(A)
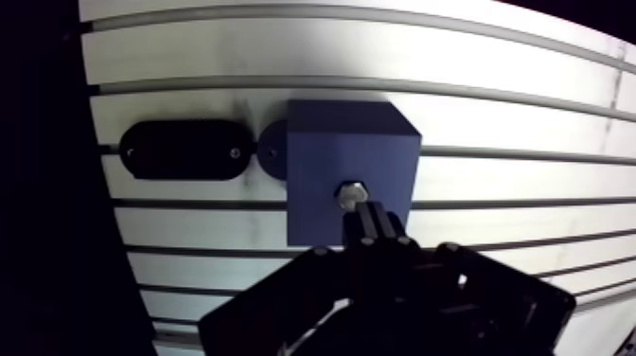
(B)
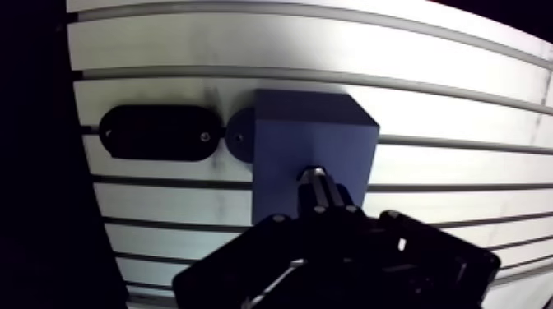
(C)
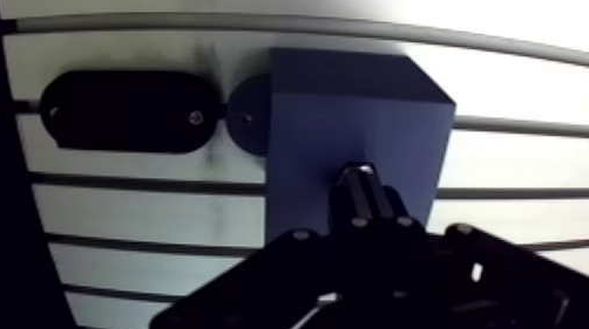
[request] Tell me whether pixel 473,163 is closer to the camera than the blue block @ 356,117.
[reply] No
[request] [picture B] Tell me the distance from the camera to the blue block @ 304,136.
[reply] 0.180 metres
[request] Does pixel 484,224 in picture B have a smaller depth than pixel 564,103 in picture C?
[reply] No
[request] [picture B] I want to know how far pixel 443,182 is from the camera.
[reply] 0.282 metres
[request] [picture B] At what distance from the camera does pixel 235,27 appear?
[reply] 0.216 metres
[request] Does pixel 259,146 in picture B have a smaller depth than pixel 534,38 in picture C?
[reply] Yes
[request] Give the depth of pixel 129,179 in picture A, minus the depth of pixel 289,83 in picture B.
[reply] 0.039 metres
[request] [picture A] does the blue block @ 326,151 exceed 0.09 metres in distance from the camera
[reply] Yes
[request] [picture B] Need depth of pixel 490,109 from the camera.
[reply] 0.246 metres
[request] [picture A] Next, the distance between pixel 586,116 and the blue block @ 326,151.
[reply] 0.262 metres
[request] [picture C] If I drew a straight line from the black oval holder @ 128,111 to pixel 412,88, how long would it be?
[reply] 0.145 metres
